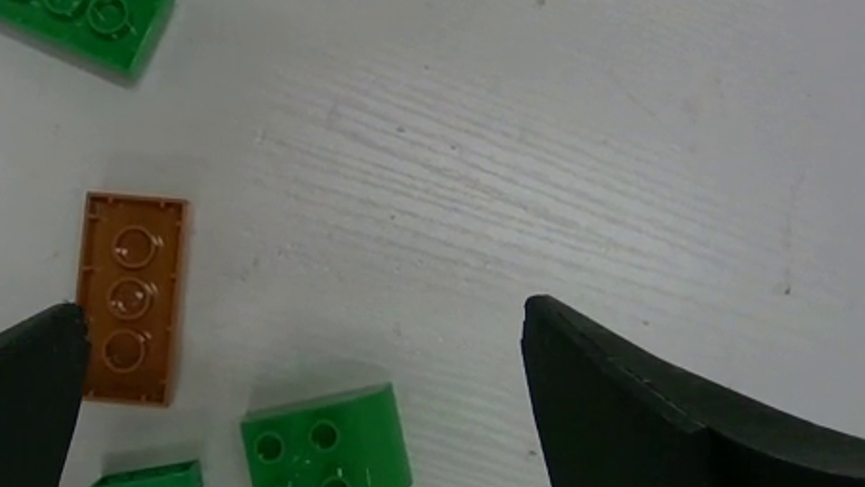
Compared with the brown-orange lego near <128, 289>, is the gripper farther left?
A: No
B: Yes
A
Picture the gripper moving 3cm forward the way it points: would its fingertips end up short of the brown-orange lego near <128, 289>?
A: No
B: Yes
B
